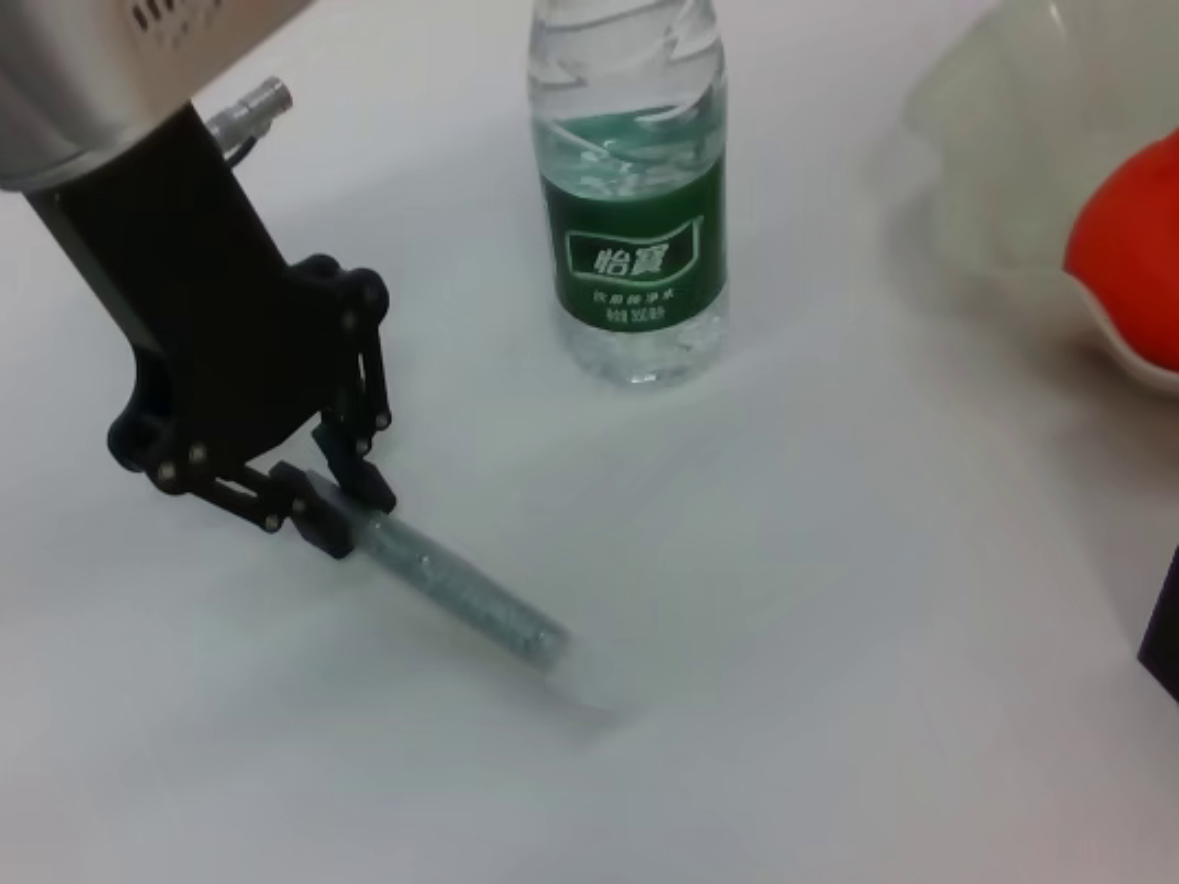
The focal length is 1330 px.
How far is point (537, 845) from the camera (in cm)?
36.1
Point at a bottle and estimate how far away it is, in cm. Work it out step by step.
Pixel: (634, 185)
Edge pixels: (544, 194), (724, 194)
Size in pixels = 724 - 544 = 180 px
Physical size ≈ 5.6 cm
Distance = focal length · physical size / size in pixels = 1330 · 5.6 / 180 = 41.4 cm
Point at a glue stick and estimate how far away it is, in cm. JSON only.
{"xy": [471, 597], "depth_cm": 39.1}
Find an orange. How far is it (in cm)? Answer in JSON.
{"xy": [1133, 251], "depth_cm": 40.5}
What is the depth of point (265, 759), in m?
0.390
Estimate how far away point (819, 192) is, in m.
0.520
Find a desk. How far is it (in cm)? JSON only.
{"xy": [762, 836], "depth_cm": 35.3}
